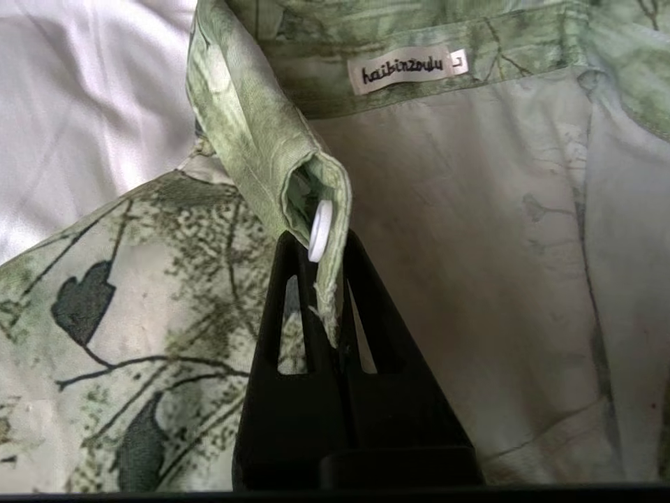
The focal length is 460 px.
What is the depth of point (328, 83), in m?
0.193
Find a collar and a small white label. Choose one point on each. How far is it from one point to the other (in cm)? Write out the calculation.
Collar: at (255, 132), depth ≈ 13.3 cm
Small white label: at (407, 68), depth ≈ 19.8 cm
Offset across the image ≈ 7.9 cm
Depth offset = 19.8 - 13.3 = 6.5 cm
Total distance = √(offset across the image² + depth offset²) = √(7.9² + 6.5²) = 10.2 cm
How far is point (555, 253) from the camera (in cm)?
18.3
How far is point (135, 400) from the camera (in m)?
0.119
